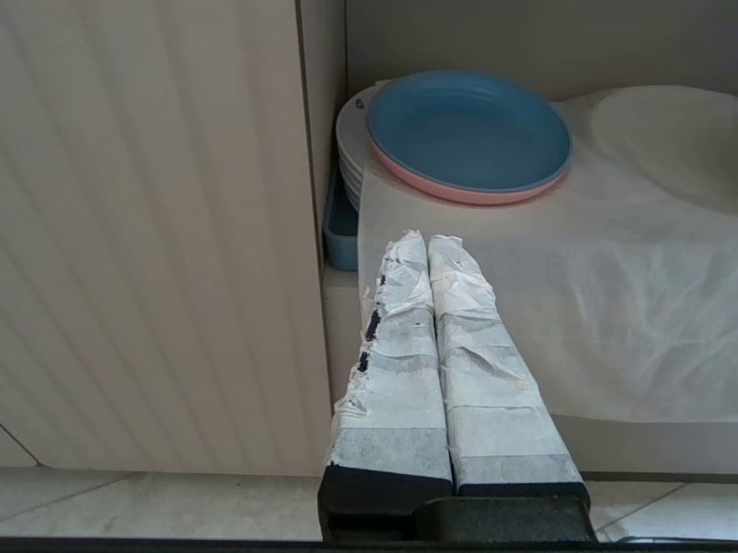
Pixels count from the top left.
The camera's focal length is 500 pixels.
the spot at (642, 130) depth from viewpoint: 51.9cm
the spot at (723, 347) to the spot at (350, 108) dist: 42.9cm
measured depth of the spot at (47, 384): 51.3cm
